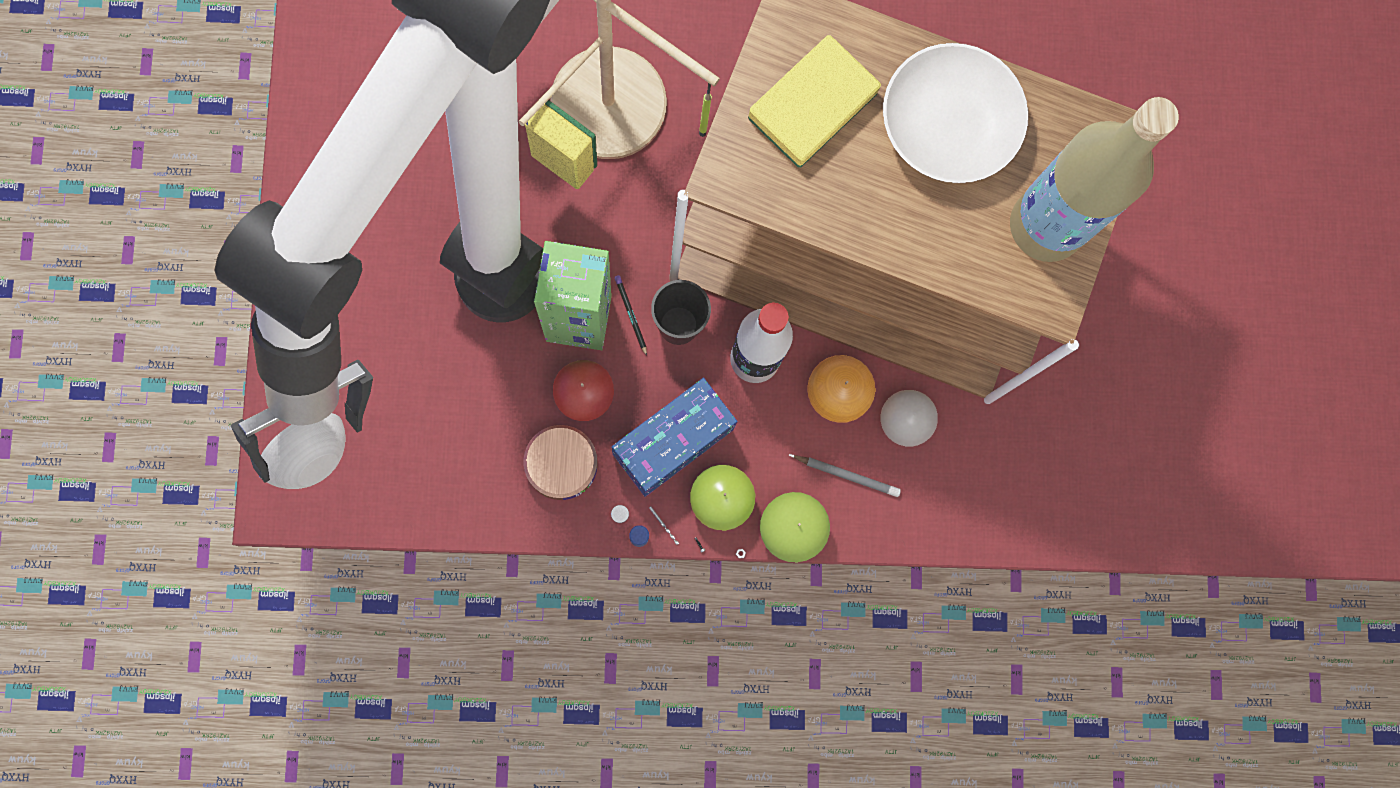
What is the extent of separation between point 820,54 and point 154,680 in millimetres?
1603

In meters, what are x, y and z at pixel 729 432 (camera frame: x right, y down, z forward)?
(0.035, 0.045, 1.680)

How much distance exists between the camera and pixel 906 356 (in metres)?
1.708

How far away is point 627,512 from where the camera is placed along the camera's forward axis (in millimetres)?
1669

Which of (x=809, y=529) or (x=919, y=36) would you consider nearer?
(x=919, y=36)

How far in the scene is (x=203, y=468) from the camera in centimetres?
239.8

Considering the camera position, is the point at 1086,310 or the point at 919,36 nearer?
the point at 919,36

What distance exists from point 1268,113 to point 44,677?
2.040 meters

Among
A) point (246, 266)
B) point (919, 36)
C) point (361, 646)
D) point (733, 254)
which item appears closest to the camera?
point (246, 266)

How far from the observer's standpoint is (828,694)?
93.90 inches

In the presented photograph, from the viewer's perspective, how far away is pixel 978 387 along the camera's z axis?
1.706m

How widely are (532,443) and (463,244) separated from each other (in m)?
0.247

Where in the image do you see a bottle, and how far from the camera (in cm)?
(1090, 182), 119.8 cm

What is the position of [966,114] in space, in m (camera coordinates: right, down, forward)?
(0.264, -0.277, 1.411)

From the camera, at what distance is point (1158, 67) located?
5.882 ft

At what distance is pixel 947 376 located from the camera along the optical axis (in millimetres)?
1706

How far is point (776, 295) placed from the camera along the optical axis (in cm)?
171.3

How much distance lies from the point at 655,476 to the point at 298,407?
0.445 m

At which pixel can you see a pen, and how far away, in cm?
(631, 313), 170.2 cm
